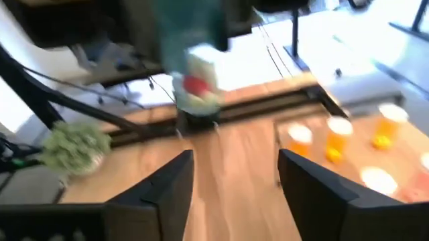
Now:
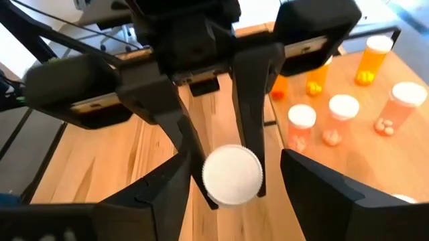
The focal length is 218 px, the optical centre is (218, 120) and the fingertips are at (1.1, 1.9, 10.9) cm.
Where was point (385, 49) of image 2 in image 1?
[401, 119]
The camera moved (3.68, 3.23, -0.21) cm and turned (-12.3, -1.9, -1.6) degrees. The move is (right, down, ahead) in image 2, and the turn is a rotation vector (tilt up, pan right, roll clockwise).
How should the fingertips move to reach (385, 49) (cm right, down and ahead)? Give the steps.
In image 1: (401, 119)
Lens distortion: small
Without the rotation = (401, 119) rotated by (12.3, 1.9, 1.6) degrees = (419, 76)
Disparity in x = 419 − 385 = 34 px
Pixels from centre = 419 − 218 = 201 px
Depth = (focal length × move right − pixels from centre × move ahead) ÷ disparity = (218 × 3.68 − 201 × (-0.21)) ÷ 34 = (802.24 − (-42.21)) ÷ 34 = 844.45 ÷ 34 = 24.8 cm
Right of the camera ≈ 19.2 cm
Down from the camera ≈ -8.2 cm
From the fingertips = (right, down, depth) − fingertips = (19.2, -8.2, 24.8) − (1.1, 1.9, 10.9) = (18.1, -10.1, 13.9) cm
Between the fingers? no
